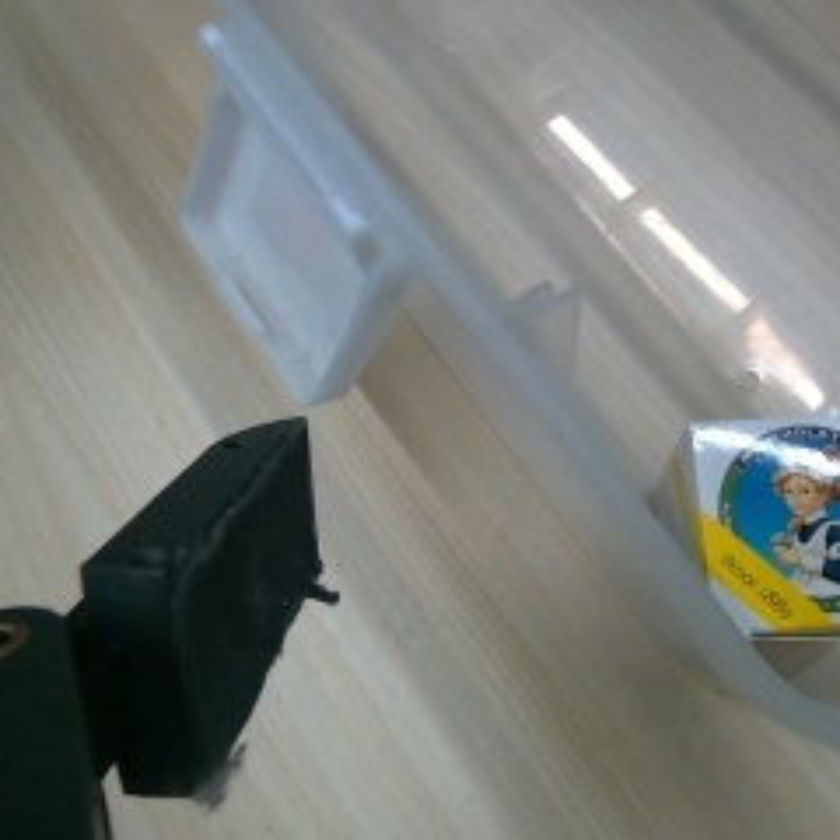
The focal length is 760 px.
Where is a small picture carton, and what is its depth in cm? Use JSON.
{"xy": [778, 533], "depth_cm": 14.9}
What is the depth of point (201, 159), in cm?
17.9
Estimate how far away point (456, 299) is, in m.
0.24
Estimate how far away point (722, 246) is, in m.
0.25
